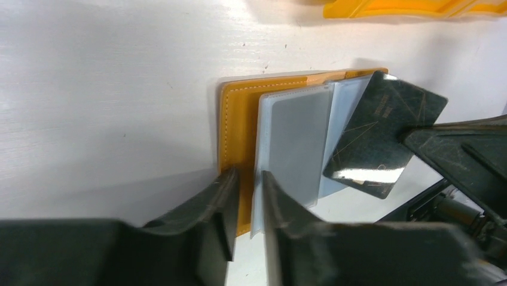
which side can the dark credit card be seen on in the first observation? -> Right
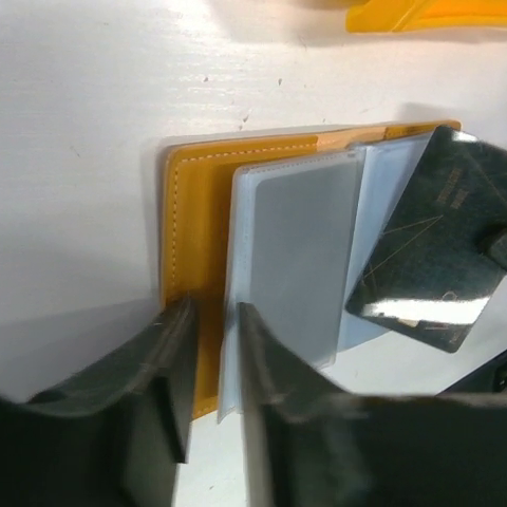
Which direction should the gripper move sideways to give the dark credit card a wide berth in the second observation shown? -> Left
